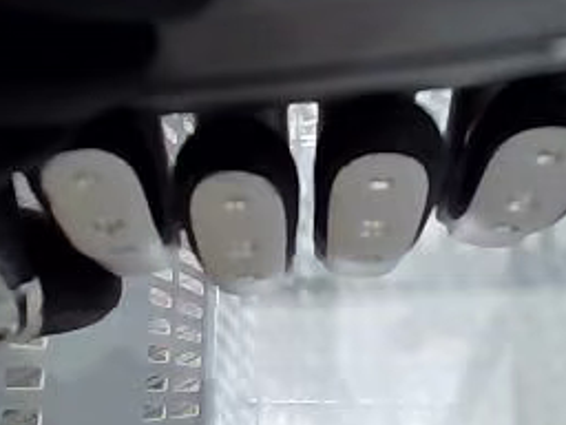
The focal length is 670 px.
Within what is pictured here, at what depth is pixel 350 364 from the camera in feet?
1.146

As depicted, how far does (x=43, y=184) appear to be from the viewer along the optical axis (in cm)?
8.3

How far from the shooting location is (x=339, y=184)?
3.53 inches

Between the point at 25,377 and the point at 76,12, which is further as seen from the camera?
the point at 25,377

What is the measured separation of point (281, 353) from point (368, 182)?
28.0cm

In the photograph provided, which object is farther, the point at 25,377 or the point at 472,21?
the point at 25,377

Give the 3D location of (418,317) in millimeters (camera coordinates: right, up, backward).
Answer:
(71, -55, -350)

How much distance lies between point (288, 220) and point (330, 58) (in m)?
0.031

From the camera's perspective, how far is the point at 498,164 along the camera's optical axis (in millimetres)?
87

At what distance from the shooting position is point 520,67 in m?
0.067

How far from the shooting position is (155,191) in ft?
0.291

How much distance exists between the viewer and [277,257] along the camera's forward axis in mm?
98

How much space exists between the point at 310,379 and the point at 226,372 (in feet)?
0.153

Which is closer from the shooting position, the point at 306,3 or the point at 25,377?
the point at 306,3

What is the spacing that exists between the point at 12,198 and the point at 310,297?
28.4 centimetres

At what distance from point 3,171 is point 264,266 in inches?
1.72

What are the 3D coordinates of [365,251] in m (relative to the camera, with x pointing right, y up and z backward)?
(0.012, -0.006, -0.102)

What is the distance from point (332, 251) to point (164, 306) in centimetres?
22.7

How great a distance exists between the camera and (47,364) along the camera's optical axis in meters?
0.220

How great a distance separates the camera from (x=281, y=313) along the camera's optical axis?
361 mm

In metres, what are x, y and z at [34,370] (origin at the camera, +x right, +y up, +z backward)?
(-0.083, -0.053, -0.213)
